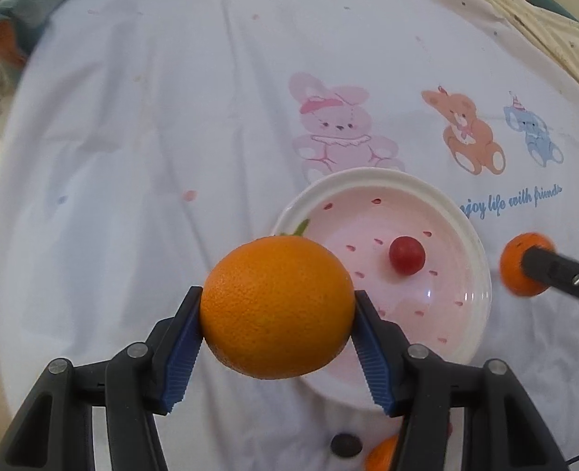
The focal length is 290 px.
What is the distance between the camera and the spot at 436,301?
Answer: 0.227 metres.
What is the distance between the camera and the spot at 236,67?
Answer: 0.292 metres.
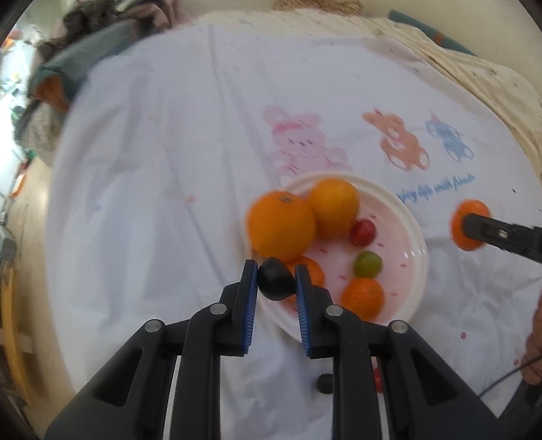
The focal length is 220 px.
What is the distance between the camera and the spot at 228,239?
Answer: 0.217 metres.
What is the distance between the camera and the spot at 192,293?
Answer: 0.184 metres.
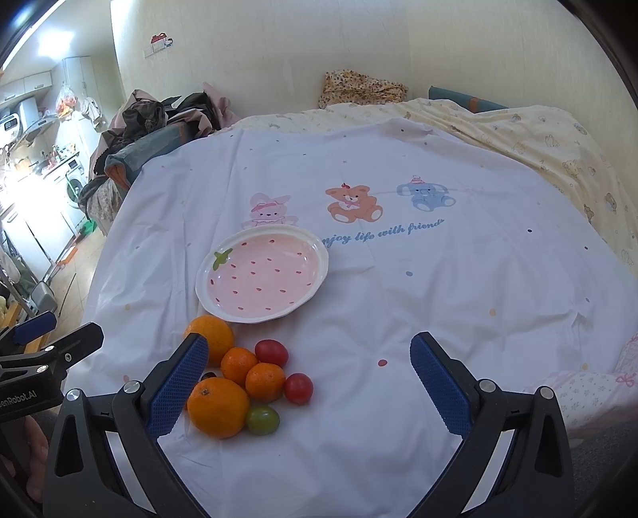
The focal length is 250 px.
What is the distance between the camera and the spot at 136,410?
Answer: 0.052 metres.
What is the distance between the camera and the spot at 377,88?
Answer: 1.326 metres.
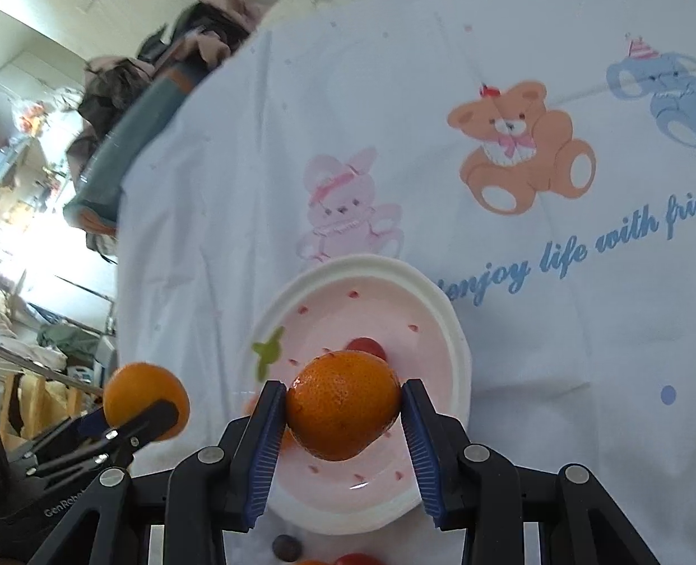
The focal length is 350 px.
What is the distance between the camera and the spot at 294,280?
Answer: 0.285 metres.
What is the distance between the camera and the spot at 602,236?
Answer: 0.167 metres.
